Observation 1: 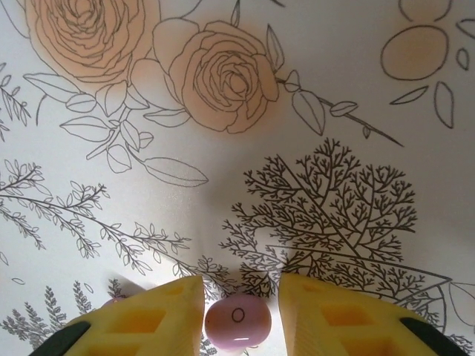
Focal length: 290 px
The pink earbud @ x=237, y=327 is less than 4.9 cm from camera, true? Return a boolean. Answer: False
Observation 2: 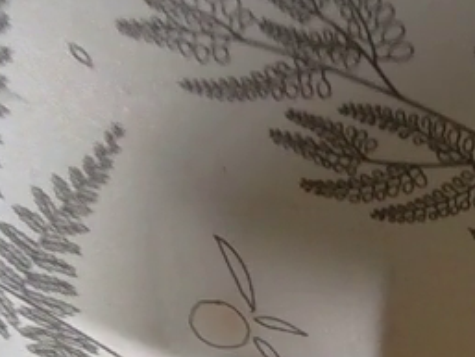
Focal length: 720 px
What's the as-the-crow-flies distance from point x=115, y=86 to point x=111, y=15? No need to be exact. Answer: 1 cm.
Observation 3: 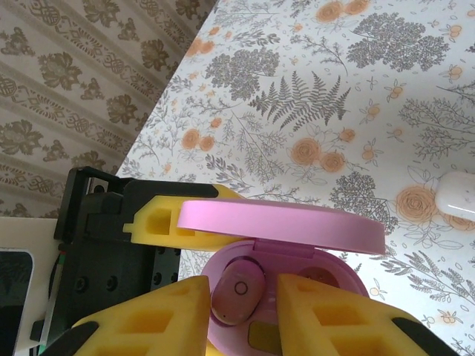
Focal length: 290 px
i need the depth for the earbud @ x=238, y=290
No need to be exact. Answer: 9 cm.
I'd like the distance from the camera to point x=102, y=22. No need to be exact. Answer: 54 cm.
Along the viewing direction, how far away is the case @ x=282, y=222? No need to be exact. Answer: 7 cm.
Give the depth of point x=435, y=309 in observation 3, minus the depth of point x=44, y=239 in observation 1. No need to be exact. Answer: 16 cm.
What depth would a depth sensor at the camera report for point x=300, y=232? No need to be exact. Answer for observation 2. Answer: 9 cm.
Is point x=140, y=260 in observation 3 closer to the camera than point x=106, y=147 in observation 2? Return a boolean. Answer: False
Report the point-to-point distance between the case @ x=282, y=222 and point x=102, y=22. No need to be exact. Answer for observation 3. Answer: 62 cm.
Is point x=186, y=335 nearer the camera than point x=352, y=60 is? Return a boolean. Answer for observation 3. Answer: True
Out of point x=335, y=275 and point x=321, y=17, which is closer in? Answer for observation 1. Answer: Point x=321, y=17.
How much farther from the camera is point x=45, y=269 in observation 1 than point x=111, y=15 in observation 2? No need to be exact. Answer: 3 cm.
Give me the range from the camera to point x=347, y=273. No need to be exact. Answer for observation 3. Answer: 9 cm.
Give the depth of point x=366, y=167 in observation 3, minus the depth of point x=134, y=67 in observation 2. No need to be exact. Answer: 26 cm.
